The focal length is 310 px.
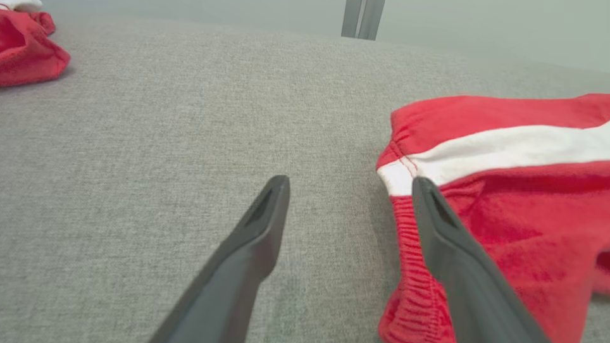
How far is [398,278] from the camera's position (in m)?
0.152

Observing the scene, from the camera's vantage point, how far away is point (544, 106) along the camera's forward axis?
0.573 ft

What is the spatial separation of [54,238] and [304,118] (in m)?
0.155

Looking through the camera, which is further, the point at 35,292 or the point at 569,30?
the point at 569,30

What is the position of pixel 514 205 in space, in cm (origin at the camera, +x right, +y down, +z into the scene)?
(9.9, 1.6, 13.6)

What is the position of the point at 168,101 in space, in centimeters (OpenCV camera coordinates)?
(-9.6, -5.0, 22.9)

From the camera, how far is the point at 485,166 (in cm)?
13.6

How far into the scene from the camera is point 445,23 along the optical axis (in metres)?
0.646

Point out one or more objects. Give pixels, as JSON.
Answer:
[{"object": "elastic waistband", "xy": [407, 255]}]

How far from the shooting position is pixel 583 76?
1.248 ft

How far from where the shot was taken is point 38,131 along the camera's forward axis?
0.201 m

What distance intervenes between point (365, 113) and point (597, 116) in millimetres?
153

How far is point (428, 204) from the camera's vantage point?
3.50 inches

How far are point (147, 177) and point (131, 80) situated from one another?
10.5cm

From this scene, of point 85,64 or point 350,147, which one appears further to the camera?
point 85,64

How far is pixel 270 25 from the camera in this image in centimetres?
64.2

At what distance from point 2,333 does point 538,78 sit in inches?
19.42

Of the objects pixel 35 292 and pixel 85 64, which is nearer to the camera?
pixel 35 292
